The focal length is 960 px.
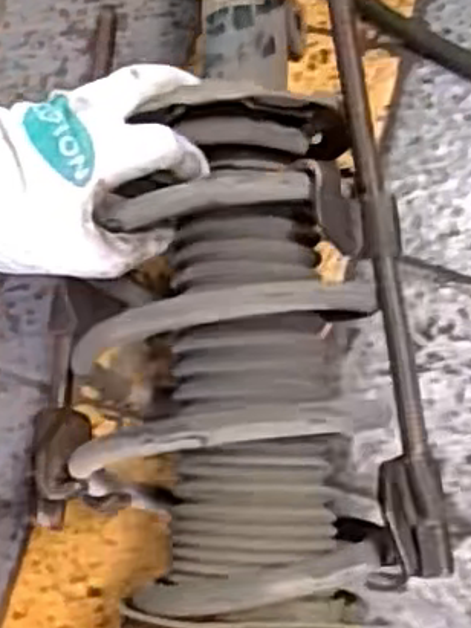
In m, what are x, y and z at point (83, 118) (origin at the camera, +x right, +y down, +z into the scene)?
(-0.083, -0.106, 0.509)

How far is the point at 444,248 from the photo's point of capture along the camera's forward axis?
66.2cm

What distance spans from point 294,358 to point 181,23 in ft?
1.01

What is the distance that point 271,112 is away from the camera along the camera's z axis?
1.766 feet

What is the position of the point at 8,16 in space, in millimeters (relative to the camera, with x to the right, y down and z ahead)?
(-174, -227, 702)

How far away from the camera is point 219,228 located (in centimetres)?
53.2

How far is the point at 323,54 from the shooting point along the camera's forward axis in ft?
2.26

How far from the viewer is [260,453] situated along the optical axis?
0.52 meters

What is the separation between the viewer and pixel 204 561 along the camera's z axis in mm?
517

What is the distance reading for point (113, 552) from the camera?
63.3 cm

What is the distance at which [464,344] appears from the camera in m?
0.65

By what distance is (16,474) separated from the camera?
0.64 meters

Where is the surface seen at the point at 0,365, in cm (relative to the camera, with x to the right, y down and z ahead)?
(-15.8, 3.4, 65.3)
